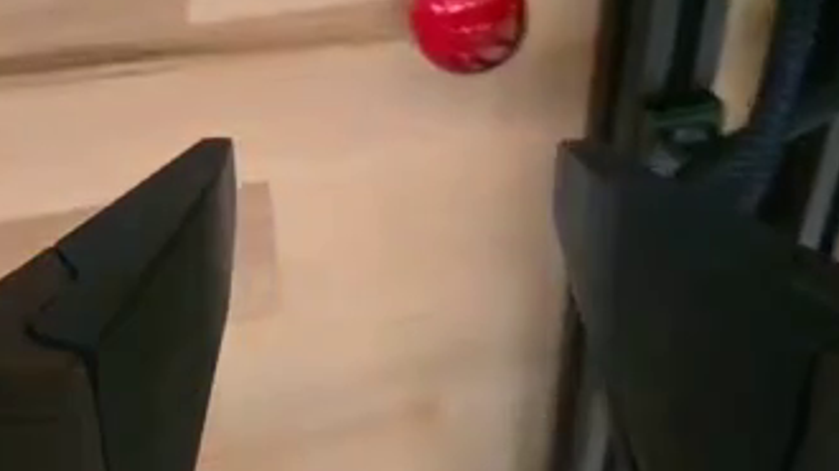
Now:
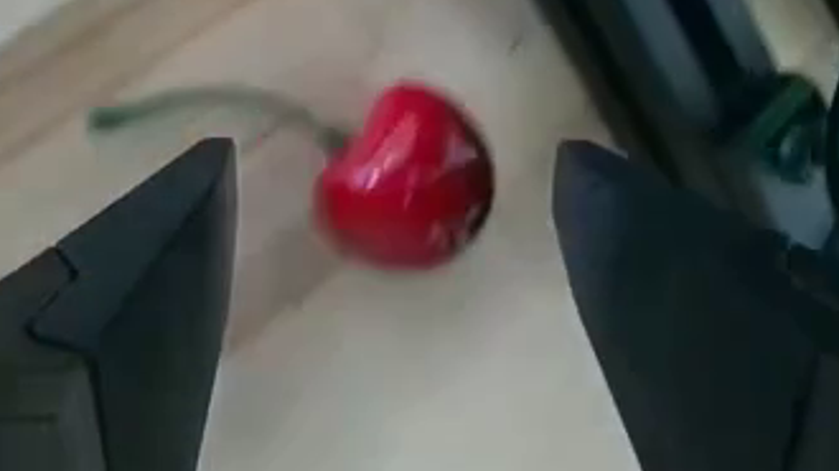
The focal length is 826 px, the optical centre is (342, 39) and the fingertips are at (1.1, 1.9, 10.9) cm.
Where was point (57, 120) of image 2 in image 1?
out of view
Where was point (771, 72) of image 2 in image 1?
[707, 91]
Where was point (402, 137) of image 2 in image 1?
out of view
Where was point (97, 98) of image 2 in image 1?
out of view
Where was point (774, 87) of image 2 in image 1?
[703, 98]
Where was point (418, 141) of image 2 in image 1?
[489, 3]
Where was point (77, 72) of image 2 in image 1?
out of view
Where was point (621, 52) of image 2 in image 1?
[632, 26]
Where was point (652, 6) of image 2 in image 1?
[667, 13]
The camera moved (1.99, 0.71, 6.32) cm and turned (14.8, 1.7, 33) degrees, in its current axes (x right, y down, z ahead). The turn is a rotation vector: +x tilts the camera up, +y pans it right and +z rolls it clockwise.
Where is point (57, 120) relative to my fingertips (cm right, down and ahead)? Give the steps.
Same point in image 1: out of view, so can't triangulate
Depth by eye ≈ 10.8 cm
Right of the camera = (x - centre x) · depth / focal length = (57 - 342) · 10.8 / 826 = -3.7 cm
Down from the camera = (y - centre y) · depth / focal length = (120 - 39) · 10.8 / 826 = 1.1 cm
Offset = (right, down, depth) - fingertips = (-3.7, 1.1, 10.8) - (1.1, 1.9, 10.9) = (-4.8, -0.8, -0.1) cm
Between the fingers? maybe
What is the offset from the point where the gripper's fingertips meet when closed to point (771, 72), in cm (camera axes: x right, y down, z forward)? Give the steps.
Same point in image 1: (707, 91)
Lens distortion: small
With the camera's turn undone = (707, 91) rotated by (-14.8, -1.7, -33) degrees = (714, 92)
Disparity in x = 714 - 771 = -57 px
Pixels from centre = 714 - 342 = 372 px
Depth = (focal length · move right - pixels from centre · move ahead) / disparity = (826 · 1.99 - 372 · 6.32) / (-57) = (1643.74 - 2351.04) / (-57) = -707.3 / (-57) = 12.4 cm
Right of the camera = (x - centre x) · depth / focal length = (771 - 342) · 12.4 / 826 = 6.4 cm
Down from the camera = (y - centre y) · depth / focal length = (72 - 39) · 12.4 / 826 = 0.5 cm
Offset = (right, down, depth) - fingertips = (6.4, 0.5, 12.4) - (1.1, 1.9, 10.9) = (5.3, -1.4, 1.5) cm
Between the fingers? no
